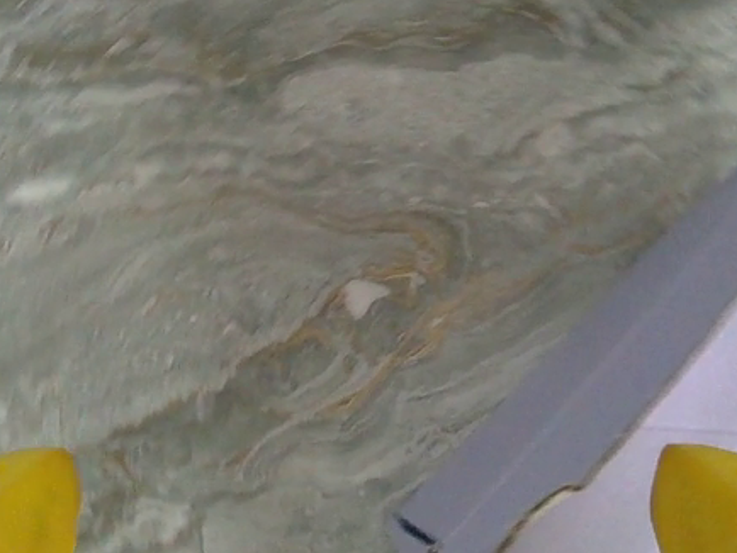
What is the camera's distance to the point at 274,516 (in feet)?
0.969

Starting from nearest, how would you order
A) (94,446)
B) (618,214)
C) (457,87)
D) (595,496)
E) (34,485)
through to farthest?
(34,485), (595,496), (94,446), (618,214), (457,87)

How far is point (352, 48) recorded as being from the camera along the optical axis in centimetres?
37.2

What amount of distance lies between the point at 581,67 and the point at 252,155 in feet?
0.622

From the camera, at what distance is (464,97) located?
362mm

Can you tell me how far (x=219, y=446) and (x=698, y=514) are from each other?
24.9 centimetres

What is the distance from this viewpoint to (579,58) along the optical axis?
371 mm

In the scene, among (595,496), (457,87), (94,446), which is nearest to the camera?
(595,496)

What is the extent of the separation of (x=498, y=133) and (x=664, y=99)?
9.5cm

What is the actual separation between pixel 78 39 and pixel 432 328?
0.261m

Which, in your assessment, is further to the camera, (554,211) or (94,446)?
(554,211)

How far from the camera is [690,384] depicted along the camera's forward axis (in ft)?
0.535

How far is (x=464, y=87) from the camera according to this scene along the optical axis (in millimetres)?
364

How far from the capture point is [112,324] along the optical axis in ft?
1.052

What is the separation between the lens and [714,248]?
7.59 inches

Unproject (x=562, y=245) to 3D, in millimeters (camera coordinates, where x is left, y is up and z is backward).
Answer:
(-97, 16, -335)

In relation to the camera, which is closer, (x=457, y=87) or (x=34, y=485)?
(x=34, y=485)

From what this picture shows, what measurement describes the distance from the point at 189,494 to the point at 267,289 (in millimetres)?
99

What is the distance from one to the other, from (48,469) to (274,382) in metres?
0.228

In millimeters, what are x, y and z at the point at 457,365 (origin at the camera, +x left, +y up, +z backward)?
(-42, -41, -316)

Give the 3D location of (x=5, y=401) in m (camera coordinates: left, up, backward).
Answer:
(0.169, -0.058, -0.309)

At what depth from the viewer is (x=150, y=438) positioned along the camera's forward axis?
0.305m

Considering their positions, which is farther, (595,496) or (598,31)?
(598,31)
